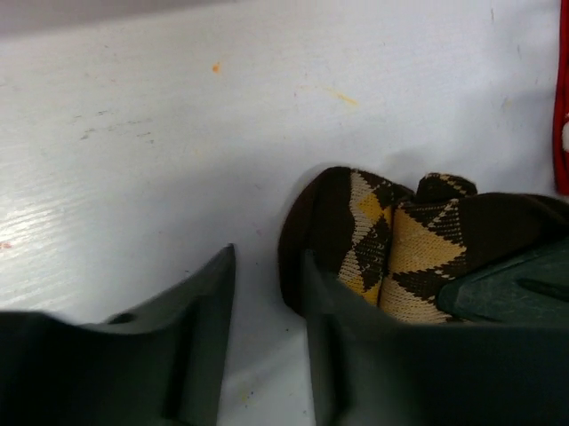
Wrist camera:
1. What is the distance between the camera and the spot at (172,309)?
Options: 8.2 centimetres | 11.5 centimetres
8.2 centimetres
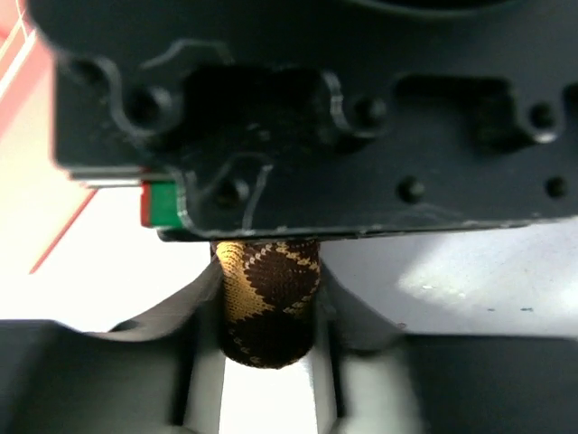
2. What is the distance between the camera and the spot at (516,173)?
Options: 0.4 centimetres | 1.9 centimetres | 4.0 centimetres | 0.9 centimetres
4.0 centimetres
